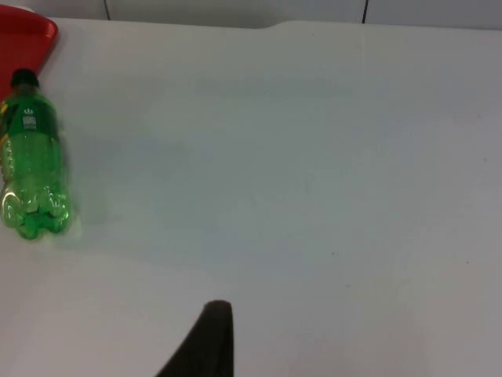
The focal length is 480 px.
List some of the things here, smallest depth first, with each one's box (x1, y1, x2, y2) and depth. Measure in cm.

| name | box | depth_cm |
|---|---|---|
| green plastic bottle | [0, 68, 71, 240] | 45.0 |
| red plastic tray | [0, 5, 58, 101] | 69.8 |

